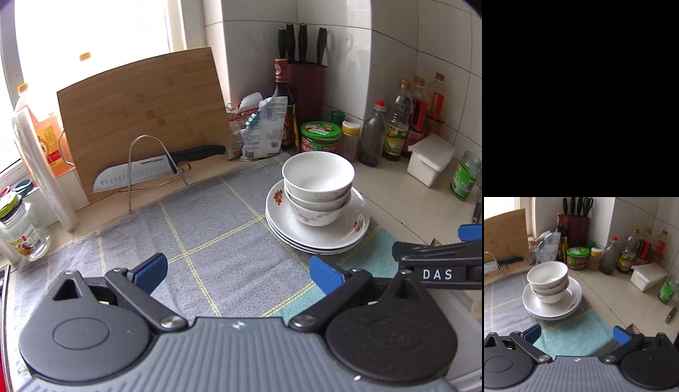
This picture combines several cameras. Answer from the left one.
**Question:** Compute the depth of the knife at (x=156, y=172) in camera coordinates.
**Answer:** Depth: 17.9 inches.

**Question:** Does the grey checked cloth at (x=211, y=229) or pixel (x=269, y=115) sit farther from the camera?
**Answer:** Looks like pixel (x=269, y=115).

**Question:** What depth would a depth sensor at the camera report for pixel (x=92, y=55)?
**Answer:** 13.7 inches.

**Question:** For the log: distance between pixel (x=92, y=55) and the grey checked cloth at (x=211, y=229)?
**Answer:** approx 19.1 inches

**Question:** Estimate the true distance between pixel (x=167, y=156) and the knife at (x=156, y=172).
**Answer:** Just about 1.6 inches.

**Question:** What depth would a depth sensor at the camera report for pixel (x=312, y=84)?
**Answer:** It's about 20.6 inches away.

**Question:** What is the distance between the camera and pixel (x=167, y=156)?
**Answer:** It's roughly 17.7 inches from the lens.

